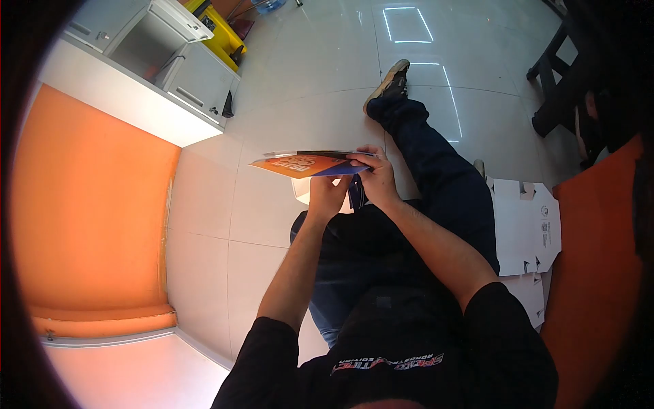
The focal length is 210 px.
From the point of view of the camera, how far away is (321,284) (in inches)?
17.89

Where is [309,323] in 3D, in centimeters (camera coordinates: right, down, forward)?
(-5.6, 30.1, 47.5)

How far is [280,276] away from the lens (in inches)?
14.15

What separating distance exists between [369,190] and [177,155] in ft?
4.051

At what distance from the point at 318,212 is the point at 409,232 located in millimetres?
172

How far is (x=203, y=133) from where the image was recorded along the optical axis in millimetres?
2162

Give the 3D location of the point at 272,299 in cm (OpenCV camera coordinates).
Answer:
(-10.5, 16.7, 33.9)

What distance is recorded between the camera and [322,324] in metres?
0.455

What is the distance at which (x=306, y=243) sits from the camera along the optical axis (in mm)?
369

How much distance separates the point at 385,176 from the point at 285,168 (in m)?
0.189

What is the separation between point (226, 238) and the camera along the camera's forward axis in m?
0.777

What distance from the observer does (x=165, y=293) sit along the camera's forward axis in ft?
2.834

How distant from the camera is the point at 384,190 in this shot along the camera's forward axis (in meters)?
0.387

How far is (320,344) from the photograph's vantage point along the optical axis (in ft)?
1.470

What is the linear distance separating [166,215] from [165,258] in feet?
0.820

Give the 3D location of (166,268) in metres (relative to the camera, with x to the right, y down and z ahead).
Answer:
(-0.972, 0.362, 0.905)

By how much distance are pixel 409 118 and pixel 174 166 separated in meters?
1.276
